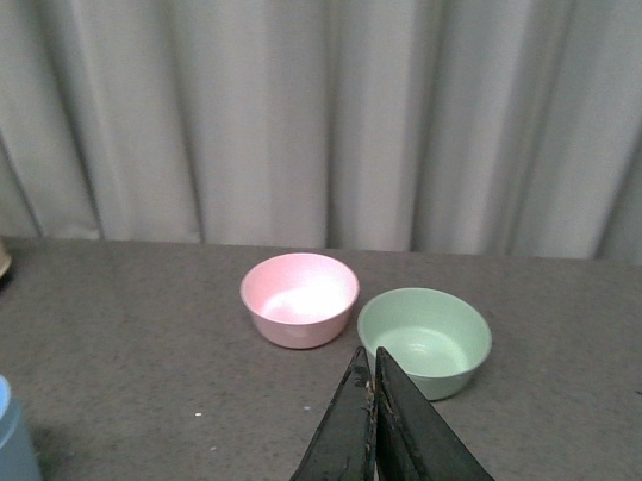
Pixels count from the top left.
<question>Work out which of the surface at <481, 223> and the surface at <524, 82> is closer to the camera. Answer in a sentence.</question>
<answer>The surface at <524, 82> is the nearer one.</answer>
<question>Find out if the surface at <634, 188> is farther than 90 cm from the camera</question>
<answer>no</answer>
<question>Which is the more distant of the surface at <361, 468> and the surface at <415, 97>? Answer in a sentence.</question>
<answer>That's the surface at <415, 97>.</answer>
